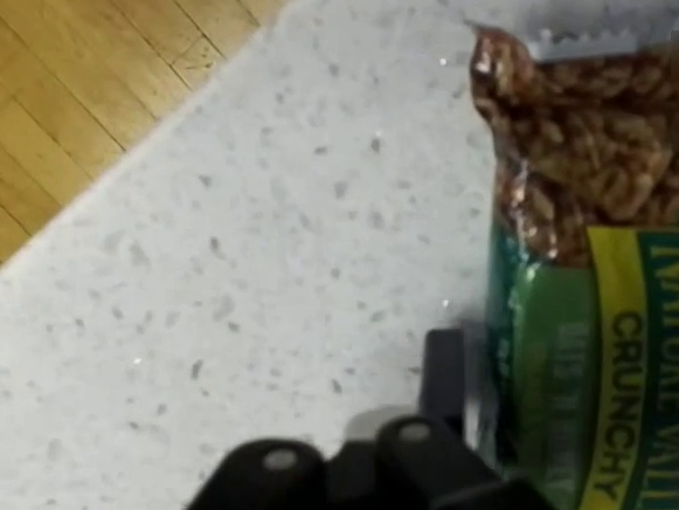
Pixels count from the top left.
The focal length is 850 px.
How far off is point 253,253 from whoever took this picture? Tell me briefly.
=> Roughly 17.0 cm from the viewpoint.
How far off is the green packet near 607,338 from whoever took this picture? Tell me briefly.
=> Roughly 13.7 cm from the viewpoint.
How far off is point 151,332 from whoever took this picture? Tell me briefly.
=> Roughly 18.0 cm from the viewpoint.
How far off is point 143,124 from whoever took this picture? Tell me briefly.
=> Roughly 109.6 cm from the viewpoint.
